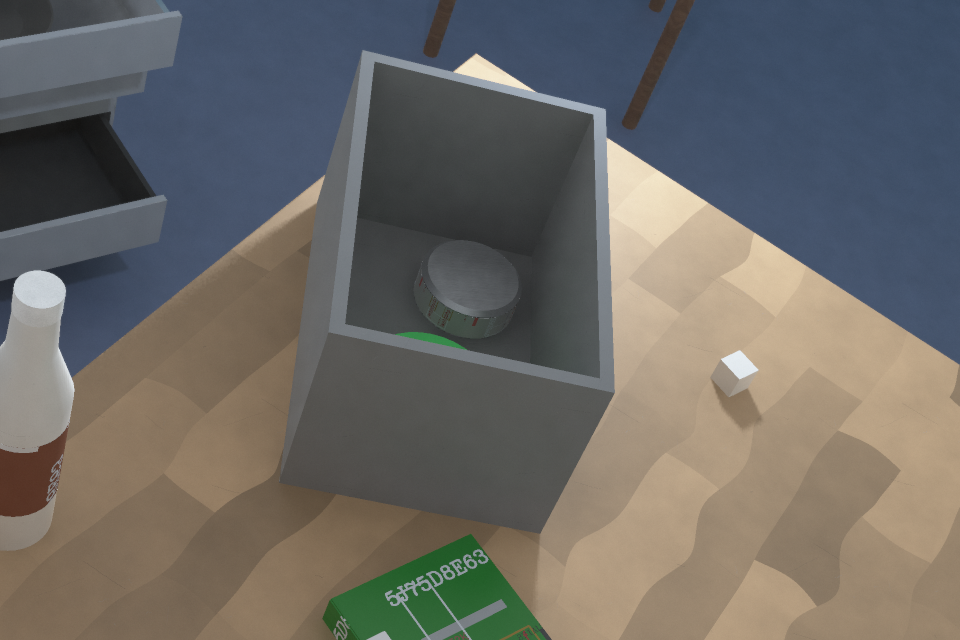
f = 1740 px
The block @ (734, 373) and the bottle @ (32, 410) are 2 ft apart.
The range from the camera to the bottle @ (32, 410) is 4 ft.
From the lens, the spot at (37, 296) is about 3 ft away.
From the camera, the spot at (77, 181) is more distant than the can @ (467, 289) by 4 ft.
The camera sees the block @ (734, 373) at a depth of 5 ft.
The distance from the camera to the spot at (308, 351) comes out to 4 ft.
